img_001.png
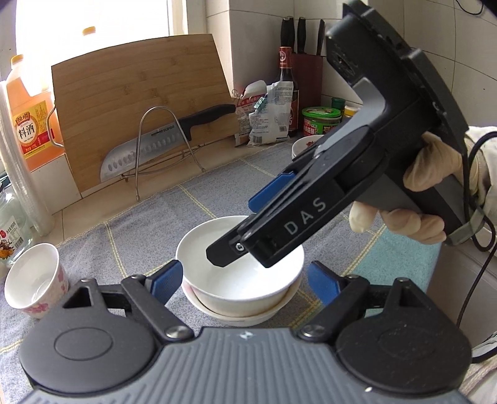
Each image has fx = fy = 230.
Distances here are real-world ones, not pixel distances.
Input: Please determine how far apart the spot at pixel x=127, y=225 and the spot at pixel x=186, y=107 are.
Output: 24.7 cm
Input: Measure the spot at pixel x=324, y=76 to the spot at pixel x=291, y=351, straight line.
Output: 71.2 cm
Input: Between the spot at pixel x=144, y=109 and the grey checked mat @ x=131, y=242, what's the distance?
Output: 23.5 cm
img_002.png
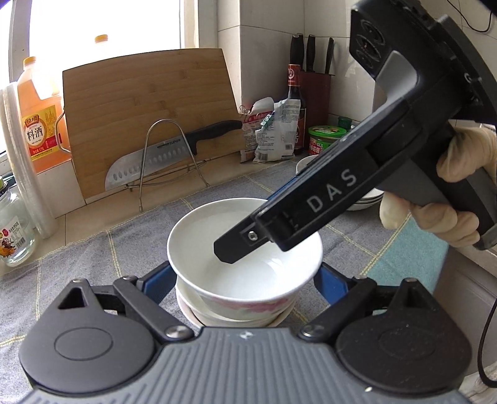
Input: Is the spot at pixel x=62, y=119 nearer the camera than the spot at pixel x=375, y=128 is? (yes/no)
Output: no
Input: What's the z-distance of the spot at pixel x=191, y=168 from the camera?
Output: 53.5 cm
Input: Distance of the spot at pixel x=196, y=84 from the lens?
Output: 41.9 cm
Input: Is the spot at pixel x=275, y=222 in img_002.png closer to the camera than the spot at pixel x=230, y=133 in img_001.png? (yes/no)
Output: yes
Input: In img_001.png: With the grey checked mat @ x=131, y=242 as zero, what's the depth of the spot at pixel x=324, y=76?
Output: 27.7 cm
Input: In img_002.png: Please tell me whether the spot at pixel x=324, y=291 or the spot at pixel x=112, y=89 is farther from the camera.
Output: the spot at pixel x=112, y=89
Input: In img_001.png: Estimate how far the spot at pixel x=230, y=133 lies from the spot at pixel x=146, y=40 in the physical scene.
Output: 27.5 cm
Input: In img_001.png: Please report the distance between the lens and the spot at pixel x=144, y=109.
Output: 36.3 cm
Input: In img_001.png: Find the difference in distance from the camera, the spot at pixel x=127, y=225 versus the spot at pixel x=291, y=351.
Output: 27.5 cm
